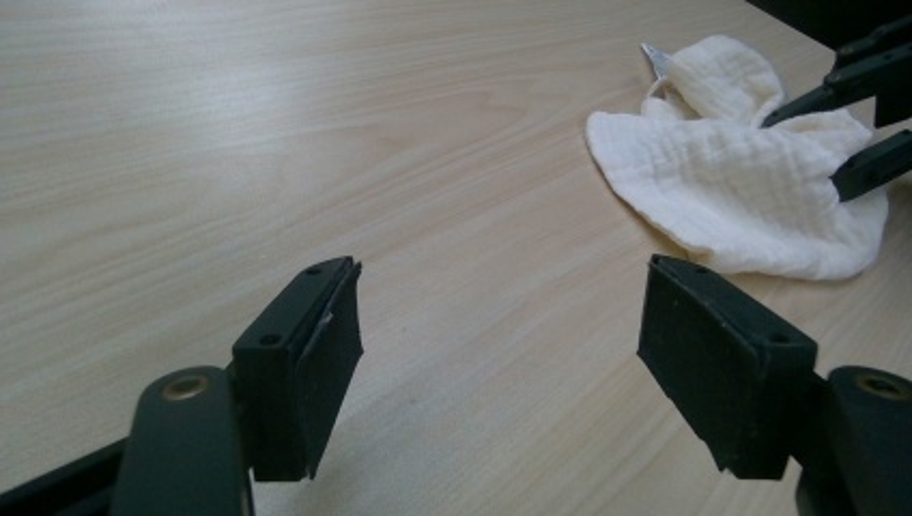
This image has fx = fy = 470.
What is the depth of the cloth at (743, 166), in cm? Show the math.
Physical span ≈ 14.6 cm
Opposite edges: (644, 102), (876, 253)
Span in pixels = √((876 − 644)² + (253 − 102)²) = 277 px
Depth = focal length × physical span ÷ span in pixels = 470 × 14.6 ÷ 277 = 24.8 cm
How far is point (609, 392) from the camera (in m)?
0.163
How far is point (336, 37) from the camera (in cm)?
26.3
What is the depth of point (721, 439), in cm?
7.6
